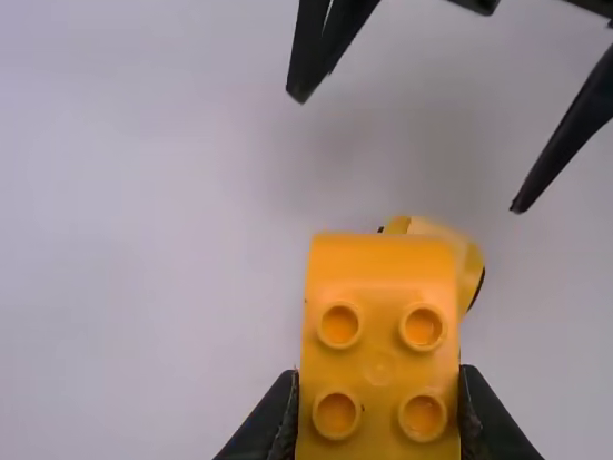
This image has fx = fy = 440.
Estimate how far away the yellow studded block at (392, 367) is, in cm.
8.6
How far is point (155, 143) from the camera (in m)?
0.27
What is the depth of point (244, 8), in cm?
32.9
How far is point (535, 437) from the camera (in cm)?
21.7
